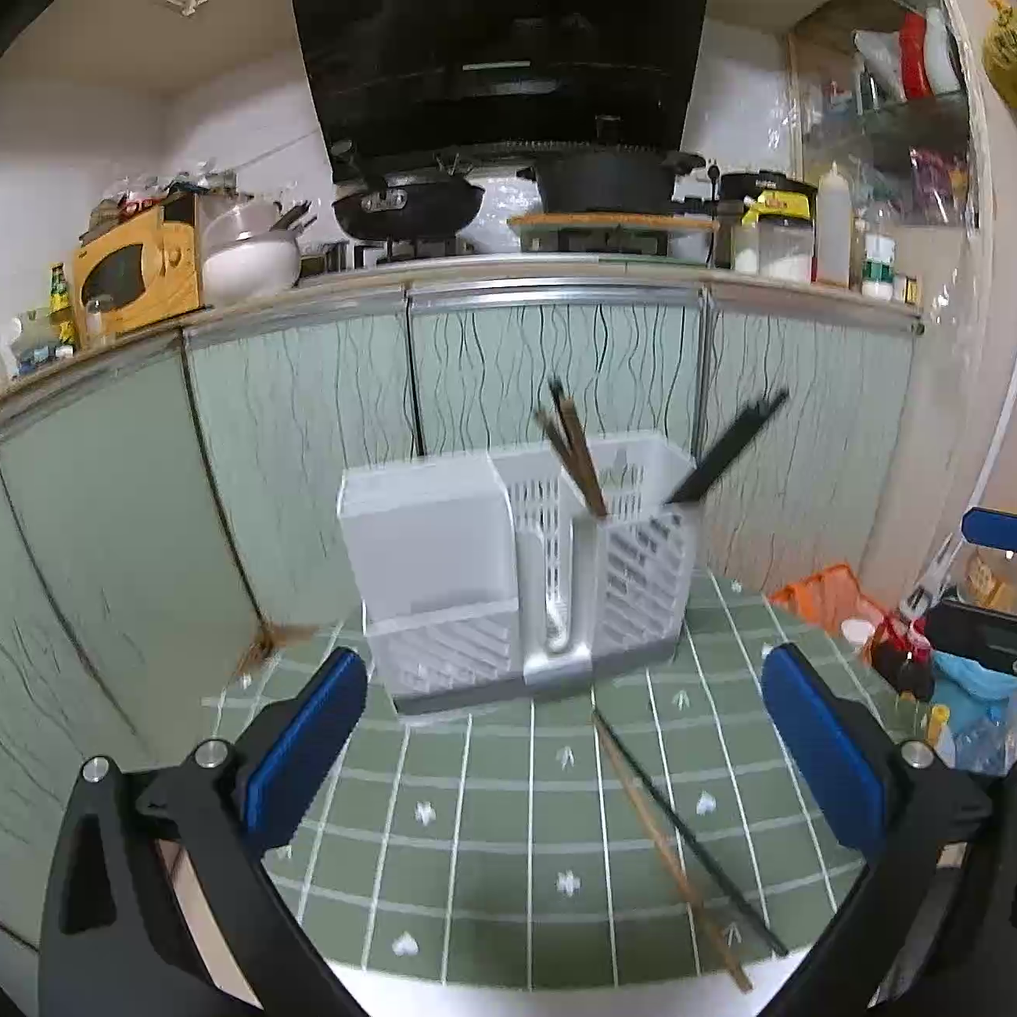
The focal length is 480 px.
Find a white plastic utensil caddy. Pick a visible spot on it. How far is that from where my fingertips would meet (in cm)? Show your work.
Where the fingertips would meet: at (560, 645), depth ≈ 13.1 cm
White plastic utensil caddy: at (493, 587), depth ≈ 30.6 cm
Ahead = object depth - fingertip depth = 30.6 - 13.1 = 17.5 cm
Right of the fingertips ≈ -4.4 cm
Down from the fingertips ≈ 0.9 cm
Distance = √(ahead² + right² + down²) = √(17.5² + (-4.4)² + 0.9²) = 18.1 cm
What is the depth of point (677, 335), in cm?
67.2
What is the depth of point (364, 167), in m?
0.57
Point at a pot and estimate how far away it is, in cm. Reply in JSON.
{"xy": [428, 203], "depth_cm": 72.8}
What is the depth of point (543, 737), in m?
0.33
